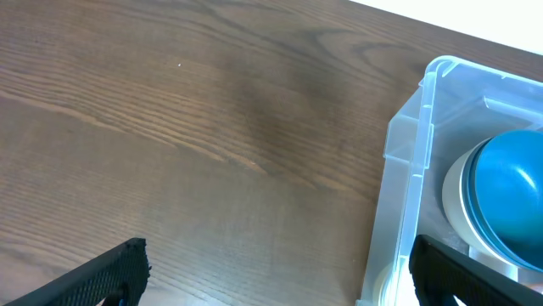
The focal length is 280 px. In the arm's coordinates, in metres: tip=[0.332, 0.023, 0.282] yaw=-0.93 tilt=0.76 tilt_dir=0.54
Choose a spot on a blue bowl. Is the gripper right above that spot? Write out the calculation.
Blue bowl: pixel (509, 191)
Spot straight below the gripper: (251, 241)
Offset right in the picture ~ 0.354 m
Offset up in the picture ~ 0.069 m
Picture right, in the arm's axes = (cos(yaw), sin(yaw)) = (cos(-0.93), sin(-0.93)) = (0.598, -0.802)
Picture up, in the arm's axes = (-sin(yaw), cos(yaw)) = (0.802, 0.598)
Move = offset right * picture right + offset up * picture up = 0.354 * (0.598, -0.802) + 0.069 * (0.802, 0.598) = (0.267, -0.243) m
New position = tip + move = (0.332, 0.023) + (0.267, -0.243) = (0.599, -0.220) m
Distance to move = sqrt(0.267**2 + (-0.243)**2) = 0.361 m
Lined up (within 0.02 m)? 0.361 >= 0.02, so no
